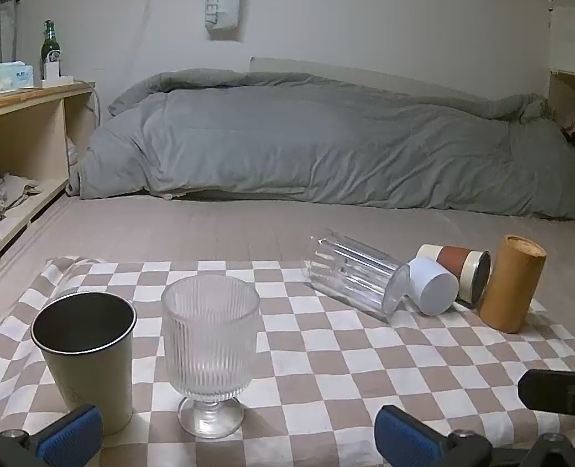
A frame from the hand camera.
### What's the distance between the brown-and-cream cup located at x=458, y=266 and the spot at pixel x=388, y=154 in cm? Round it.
77 centimetres

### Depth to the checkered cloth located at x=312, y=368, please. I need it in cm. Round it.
41 centimetres

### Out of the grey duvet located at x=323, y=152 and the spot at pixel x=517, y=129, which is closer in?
The grey duvet located at x=323, y=152

